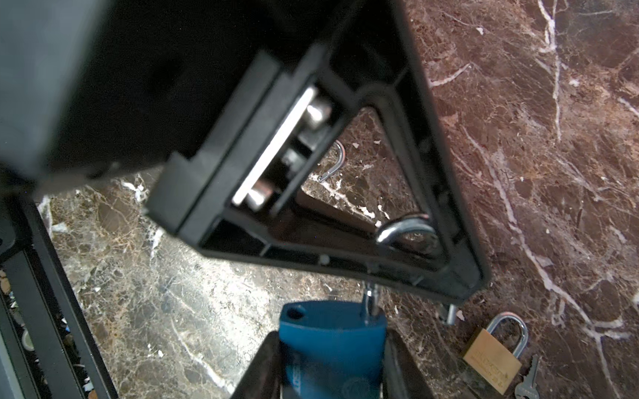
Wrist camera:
Distance from camera to pixel (185,357): does it exceed 4 in? Yep.
is pixel (566,298) more distant from the lens than pixel (536,9) Nope.
Distance of pixel (408,217) from camera < 7 in? Yep.
What depth would a depth sensor at the camera report for pixel (367,192)? Approximately 9 in.
